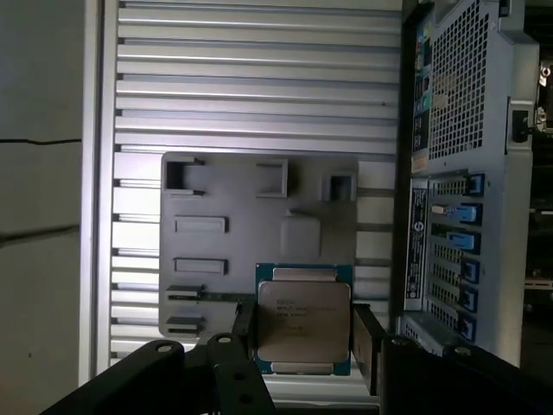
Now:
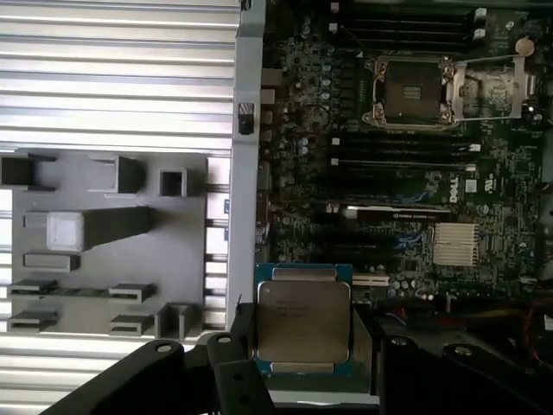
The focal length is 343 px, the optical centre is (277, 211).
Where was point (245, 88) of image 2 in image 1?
[520, 97]
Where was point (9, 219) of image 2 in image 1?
[157, 223]
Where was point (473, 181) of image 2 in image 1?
out of view
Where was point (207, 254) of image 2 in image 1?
[356, 259]
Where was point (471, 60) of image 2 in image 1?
out of view
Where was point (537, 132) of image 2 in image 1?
out of view
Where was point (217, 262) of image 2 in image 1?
[367, 266]
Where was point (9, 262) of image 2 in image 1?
[156, 267]
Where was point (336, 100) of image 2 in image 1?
hidden
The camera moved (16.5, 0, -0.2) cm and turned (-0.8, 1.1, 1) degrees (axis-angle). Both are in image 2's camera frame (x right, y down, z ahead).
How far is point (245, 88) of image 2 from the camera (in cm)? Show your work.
In image 1: (520, 97)
Lens distortion: small
With the camera's turn undone = (520, 97) rotated by (0.8, -1.1, -1) degrees = (509, 89)
Shift in x = 509 - 245 = 264 px
Pixels from centre = 509 - 277 = 232 px
Depth = (focal length · move right - pixels from centre · move ahead) / shift = (343 · 16.5 - 232 · (-0.2)) / 264 = (5659.5 - (-46.4)) / 264 = 5705.9 / 264 = 21.6 cm
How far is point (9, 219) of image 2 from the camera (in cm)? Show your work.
In image 1: (157, 223)
Lens distortion: small
With the camera's turn undone = (157, 223) rotated by (0.8, -1.1, -1) degrees = (150, 220)
Shift in x = 150 - 9 = 141 px
Pixels from centre = 150 - 277 = -127 px
Depth = (focal length · move right - pixels from centre · move ahead) / shift = (343 · 16.5 - (-127) · (-0.2)) / 141 = (5659.5 - 25.4) / 141 = 5634.1 / 141 = 40.0 cm
